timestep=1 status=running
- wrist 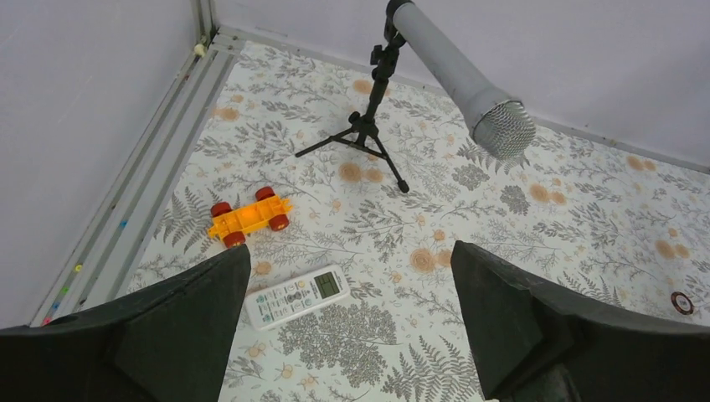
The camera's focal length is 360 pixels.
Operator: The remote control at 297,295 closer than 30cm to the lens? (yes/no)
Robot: no
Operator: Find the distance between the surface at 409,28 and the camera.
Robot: The surface at 409,28 sits 37.5cm from the camera.
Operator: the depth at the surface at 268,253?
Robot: The distance between the lens and the surface at 268,253 is 49.7cm.
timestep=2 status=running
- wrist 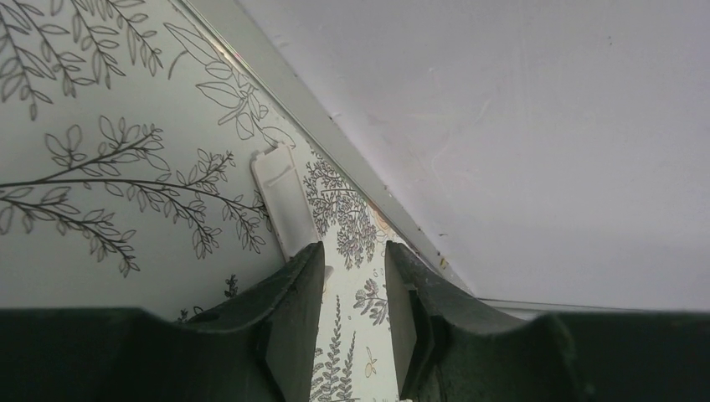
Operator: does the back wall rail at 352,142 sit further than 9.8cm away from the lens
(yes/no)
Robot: yes
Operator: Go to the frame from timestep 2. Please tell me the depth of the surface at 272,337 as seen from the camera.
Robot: The camera sees the surface at 272,337 at a depth of 6.9cm.
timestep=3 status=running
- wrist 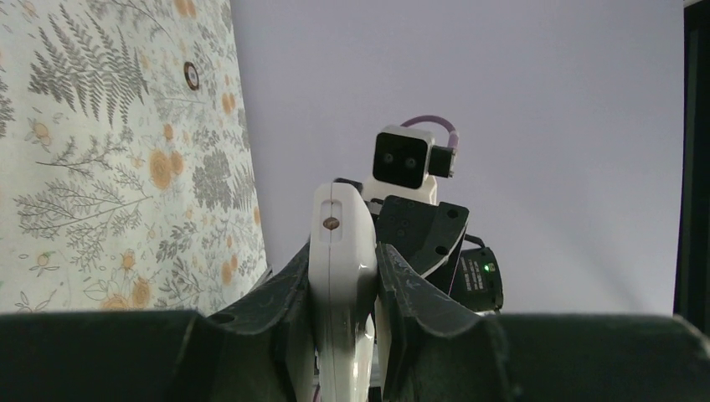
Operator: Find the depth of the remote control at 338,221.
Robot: From the lens, the remote control at 338,221 is about 11.5cm away.
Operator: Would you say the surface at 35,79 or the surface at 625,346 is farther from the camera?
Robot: Given the surface at 35,79 and the surface at 625,346, the farther one from the lens is the surface at 35,79.
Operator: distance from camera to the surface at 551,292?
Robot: In this image, the depth of the surface at 551,292 is roughly 84.6cm.
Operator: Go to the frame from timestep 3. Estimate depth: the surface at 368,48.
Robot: From the lens, the surface at 368,48 is about 77.2cm away.
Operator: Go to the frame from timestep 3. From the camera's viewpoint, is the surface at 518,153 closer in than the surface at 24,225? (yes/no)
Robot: no
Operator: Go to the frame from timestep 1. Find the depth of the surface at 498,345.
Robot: The surface at 498,345 appears at a camera distance of 10.2cm.
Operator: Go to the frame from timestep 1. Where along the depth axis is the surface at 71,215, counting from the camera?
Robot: The depth of the surface at 71,215 is 45.5cm.
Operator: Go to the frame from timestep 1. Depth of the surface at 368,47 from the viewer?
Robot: Measured from the camera, the surface at 368,47 is 69.9cm away.
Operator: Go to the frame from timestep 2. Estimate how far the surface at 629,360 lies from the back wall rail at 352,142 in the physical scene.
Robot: The 3D distance between the back wall rail at 352,142 and the surface at 629,360 comes to 20.2cm.
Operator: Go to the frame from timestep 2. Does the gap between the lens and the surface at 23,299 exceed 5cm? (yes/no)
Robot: yes
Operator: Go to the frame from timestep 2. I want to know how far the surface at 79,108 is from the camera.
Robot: The surface at 79,108 lies at roughly 7.8cm from the camera.
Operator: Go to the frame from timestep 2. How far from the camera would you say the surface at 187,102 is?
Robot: The camera sees the surface at 187,102 at a depth of 10.3cm.
